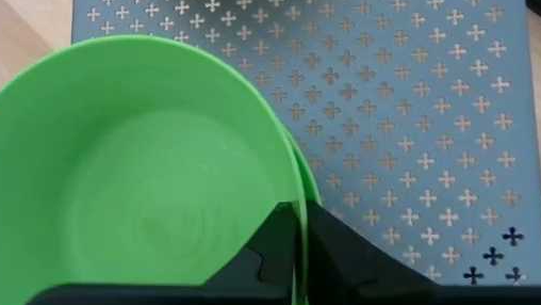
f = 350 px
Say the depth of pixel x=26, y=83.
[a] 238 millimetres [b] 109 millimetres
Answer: [b]
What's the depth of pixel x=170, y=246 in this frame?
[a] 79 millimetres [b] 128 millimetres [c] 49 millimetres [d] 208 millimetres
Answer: [b]
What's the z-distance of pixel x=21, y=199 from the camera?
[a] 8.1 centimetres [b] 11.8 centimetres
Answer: [b]
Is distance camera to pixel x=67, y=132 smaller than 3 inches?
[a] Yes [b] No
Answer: [b]
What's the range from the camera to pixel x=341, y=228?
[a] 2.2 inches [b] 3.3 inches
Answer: [b]
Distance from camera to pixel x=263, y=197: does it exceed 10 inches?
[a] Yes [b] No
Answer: [b]
